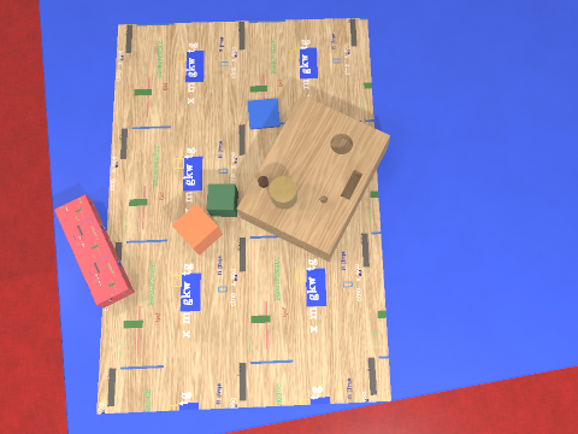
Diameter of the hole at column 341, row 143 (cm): 3.4 cm
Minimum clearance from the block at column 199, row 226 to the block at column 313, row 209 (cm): 3.7 cm
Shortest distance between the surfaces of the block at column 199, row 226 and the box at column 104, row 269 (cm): 9.5 cm
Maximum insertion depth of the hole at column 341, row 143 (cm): 1.9 cm
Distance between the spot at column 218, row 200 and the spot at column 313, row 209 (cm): 14.3 cm
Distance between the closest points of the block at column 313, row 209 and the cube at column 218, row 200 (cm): 0.7 cm
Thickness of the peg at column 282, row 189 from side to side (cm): 3.9 cm
